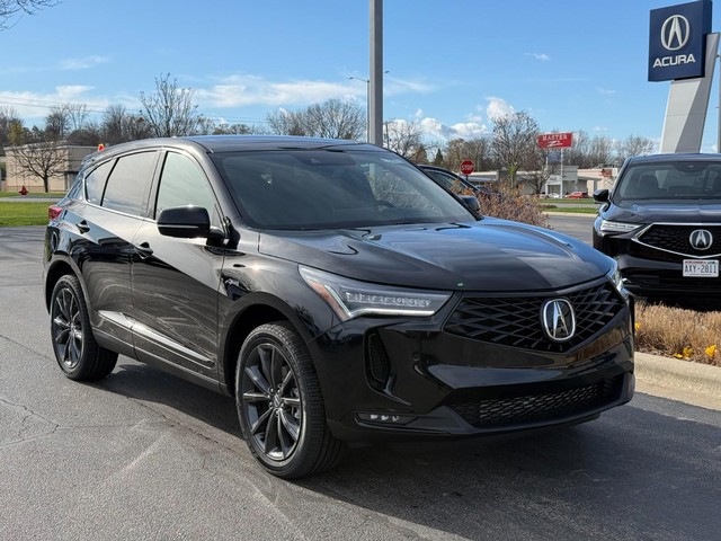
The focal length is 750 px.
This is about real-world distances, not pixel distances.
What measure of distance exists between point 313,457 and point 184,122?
1605 inches

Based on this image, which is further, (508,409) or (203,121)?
(203,121)

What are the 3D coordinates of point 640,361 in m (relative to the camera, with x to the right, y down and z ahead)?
(2.17, 0.70, 5.79)

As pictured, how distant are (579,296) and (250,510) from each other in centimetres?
184

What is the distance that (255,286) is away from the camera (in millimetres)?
3803

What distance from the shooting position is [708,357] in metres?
5.71

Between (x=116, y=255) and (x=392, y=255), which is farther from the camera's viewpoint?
(x=116, y=255)

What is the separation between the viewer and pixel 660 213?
780 cm

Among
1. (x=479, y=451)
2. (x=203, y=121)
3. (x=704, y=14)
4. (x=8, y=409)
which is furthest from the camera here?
(x=203, y=121)

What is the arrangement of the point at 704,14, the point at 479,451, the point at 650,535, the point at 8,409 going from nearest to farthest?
1. the point at 650,535
2. the point at 479,451
3. the point at 8,409
4. the point at 704,14

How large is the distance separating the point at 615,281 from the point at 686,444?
3.93 ft

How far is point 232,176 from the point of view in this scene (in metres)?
4.46

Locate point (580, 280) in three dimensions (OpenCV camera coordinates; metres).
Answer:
(1.07, 0.05, 3.63)

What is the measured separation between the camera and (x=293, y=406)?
12.2 ft

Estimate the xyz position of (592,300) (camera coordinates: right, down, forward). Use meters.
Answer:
(1.13, 0.15, 3.64)

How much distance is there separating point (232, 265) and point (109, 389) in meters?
2.17

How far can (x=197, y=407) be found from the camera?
5.10 meters

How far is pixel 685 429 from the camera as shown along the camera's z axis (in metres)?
4.61

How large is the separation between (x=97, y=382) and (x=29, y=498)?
2.22 m

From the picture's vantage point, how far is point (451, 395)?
128 inches

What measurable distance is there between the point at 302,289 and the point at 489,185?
34.5 feet

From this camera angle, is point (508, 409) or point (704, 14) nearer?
point (508, 409)

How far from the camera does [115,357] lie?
226 inches
